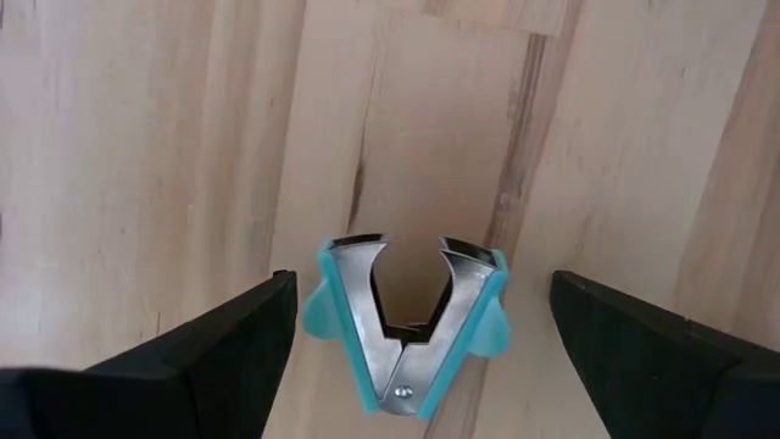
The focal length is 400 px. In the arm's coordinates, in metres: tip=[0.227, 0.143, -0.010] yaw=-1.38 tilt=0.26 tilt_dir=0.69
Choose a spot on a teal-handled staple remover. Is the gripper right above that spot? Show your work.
Teal-handled staple remover: pixel (405, 357)
Where the gripper would land: (429, 292)
Offset right in the picture ≈ -0.006 m
Offset up in the picture ≈ -0.015 m
Picture right, in the arm's axes = (cos(yaw), sin(yaw)) = (cos(-1.38), sin(-1.38)) = (0.190, -0.982)
Picture up, in the arm's axes = (-sin(yaw), cos(yaw)) = (0.982, 0.190)
Move = offset right * picture right + offset up * picture up = -0.006 * (0.190, -0.982) + (-0.015) * (0.982, 0.190) = (-0.016, 0.003) m
Goal = tip + move = (0.227, 0.143) + (-0.016, 0.003) = (0.211, 0.146) m
Distance to move = sqrt((-0.016)^2 + 0.003^2) = 0.016 m
Lined up (within 0.02 m)? 0.016 < 0.02, so yes
